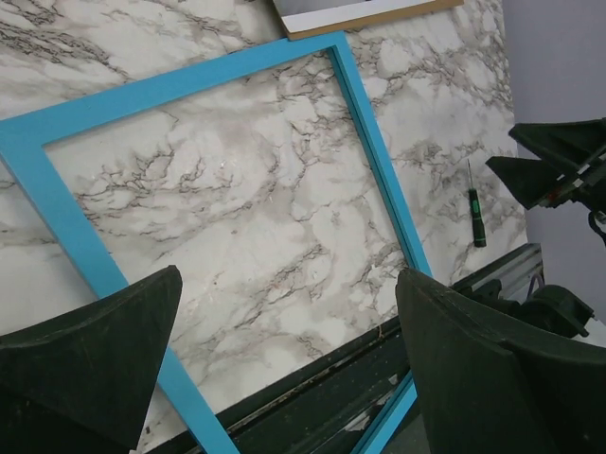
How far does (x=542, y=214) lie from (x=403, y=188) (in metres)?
0.455

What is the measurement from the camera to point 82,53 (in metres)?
0.258

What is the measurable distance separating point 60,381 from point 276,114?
32.5cm

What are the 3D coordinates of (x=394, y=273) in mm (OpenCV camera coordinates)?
(114, 54, 476)

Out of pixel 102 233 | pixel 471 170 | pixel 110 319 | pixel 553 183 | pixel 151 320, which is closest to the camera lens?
pixel 110 319

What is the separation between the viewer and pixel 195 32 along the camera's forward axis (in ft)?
1.025

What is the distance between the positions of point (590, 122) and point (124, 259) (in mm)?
466

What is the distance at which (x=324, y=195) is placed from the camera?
0.401 metres

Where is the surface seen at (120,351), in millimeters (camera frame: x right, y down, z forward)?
(-50, 32, 99)

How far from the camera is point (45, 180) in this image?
0.230 meters

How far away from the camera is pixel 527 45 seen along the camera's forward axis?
717 mm

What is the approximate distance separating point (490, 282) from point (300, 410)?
1.424 ft

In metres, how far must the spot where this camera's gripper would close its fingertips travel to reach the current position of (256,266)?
0.200

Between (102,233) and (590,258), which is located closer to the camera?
(102,233)

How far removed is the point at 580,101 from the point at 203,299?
75.8cm

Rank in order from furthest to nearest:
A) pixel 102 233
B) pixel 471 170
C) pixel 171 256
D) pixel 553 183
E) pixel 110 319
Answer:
pixel 471 170, pixel 553 183, pixel 171 256, pixel 102 233, pixel 110 319

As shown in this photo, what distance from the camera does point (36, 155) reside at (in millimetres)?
226

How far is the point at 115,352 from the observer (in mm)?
97

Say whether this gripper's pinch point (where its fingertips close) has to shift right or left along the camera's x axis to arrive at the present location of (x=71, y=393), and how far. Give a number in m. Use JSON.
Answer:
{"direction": "left", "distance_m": 0.044}

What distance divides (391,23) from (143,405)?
0.525 meters

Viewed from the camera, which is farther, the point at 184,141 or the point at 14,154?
the point at 184,141

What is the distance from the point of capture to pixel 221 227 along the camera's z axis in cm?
32.3

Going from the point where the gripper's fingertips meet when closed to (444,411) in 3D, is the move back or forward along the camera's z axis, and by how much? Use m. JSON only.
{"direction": "back", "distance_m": 0.049}

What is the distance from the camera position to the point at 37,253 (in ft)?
0.785

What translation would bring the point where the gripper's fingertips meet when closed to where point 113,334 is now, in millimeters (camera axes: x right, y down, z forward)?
(-44, 8, -53)

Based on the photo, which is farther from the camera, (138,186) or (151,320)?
(138,186)

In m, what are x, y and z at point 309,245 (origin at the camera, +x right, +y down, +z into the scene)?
(0.004, 0.014, 0.387)
